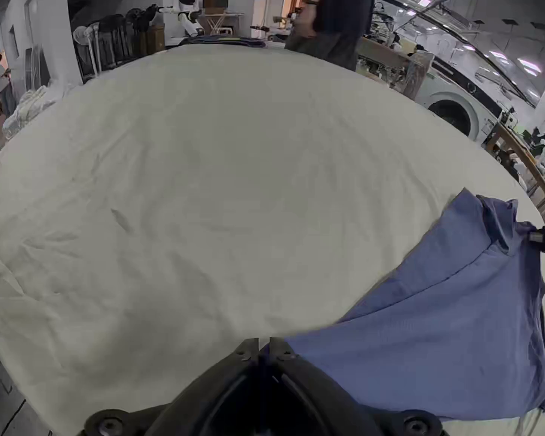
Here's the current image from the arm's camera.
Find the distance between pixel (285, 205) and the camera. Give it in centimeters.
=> 19.3
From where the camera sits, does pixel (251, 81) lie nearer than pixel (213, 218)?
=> no
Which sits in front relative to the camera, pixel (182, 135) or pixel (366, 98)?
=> pixel (182, 135)
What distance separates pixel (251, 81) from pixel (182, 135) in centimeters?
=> 22.8
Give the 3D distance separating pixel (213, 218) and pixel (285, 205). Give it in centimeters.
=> 6.5
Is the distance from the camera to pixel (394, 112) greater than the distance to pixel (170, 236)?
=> yes
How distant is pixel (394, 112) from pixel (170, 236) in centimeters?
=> 57.9
